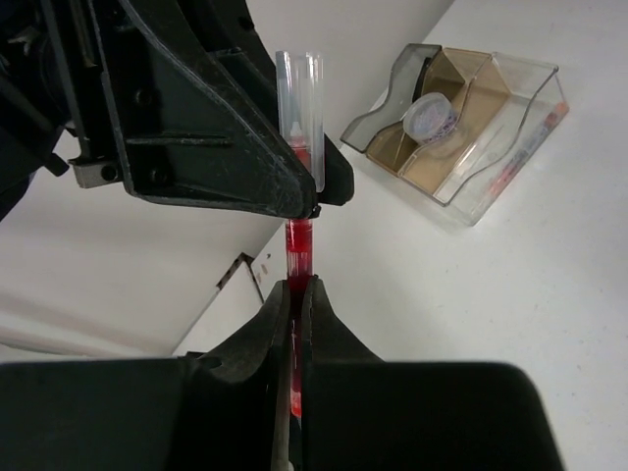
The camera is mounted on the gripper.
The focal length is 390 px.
I'd like to know which is nearer the camera: the roll at (x=432, y=117) or the tray at (x=388, y=112).
the roll
What margin of depth does the spot at pixel (x=416, y=226) have over the spot at pixel (x=176, y=73)? Roughly is fine.
That's about 34 centimeters.
How much farther from the viewer is the spot at pixel (x=571, y=111) than the spot at pixel (x=596, y=288)? Roughly is fine.
Approximately 7 centimeters.
What's the depth of the spot at pixel (x=200, y=282) in this frame? Roughly is fine.
76 centimeters from the camera.
